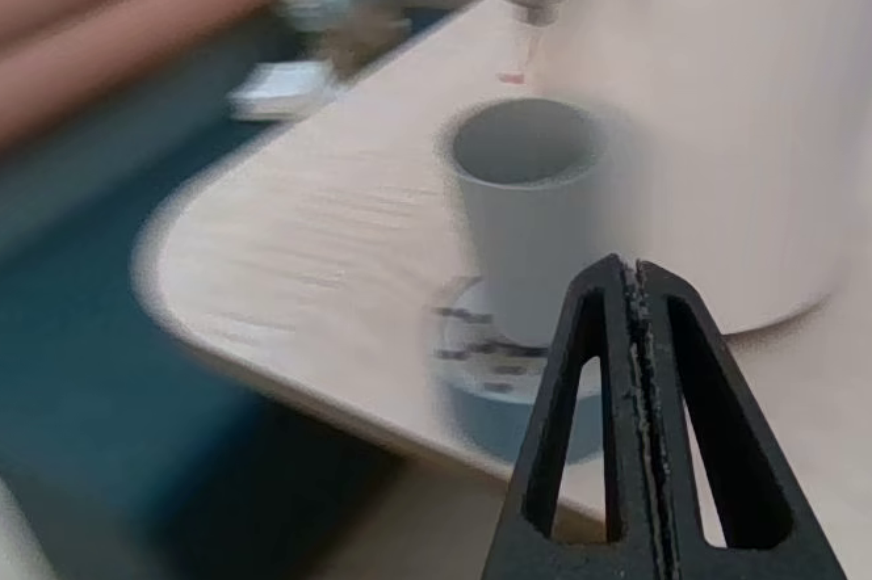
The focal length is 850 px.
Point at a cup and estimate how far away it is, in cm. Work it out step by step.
Position in the image: (527, 143)
Opposite edges: (471, 237), (602, 201)
Size in pixels = √((602 − 471)² + (237 − 201)²) = 136 px
Actual size ≈ 6.4 cm
Distance = focal length × actual size ÷ size in pixels = 850 × 6.4 ÷ 136 = 40.0 cm
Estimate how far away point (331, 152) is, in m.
0.695
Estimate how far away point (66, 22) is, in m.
1.133
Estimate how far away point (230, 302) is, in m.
0.555
